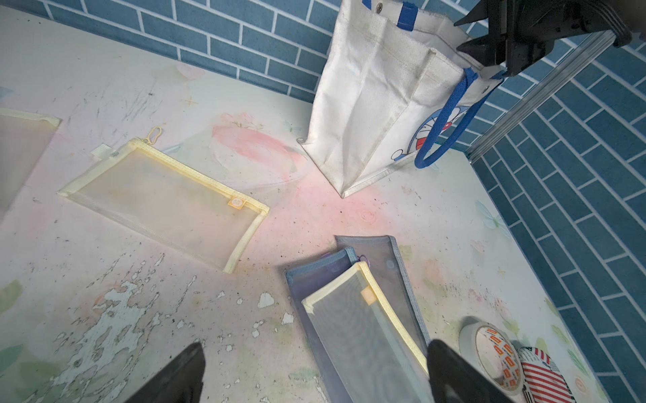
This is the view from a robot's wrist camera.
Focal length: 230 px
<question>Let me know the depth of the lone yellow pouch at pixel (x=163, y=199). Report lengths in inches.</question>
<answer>12.1 inches</answer>
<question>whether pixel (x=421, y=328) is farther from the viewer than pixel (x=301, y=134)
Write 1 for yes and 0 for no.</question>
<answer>0</answer>
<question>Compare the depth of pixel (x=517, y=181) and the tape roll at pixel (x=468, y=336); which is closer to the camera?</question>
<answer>the tape roll at pixel (x=468, y=336)</answer>
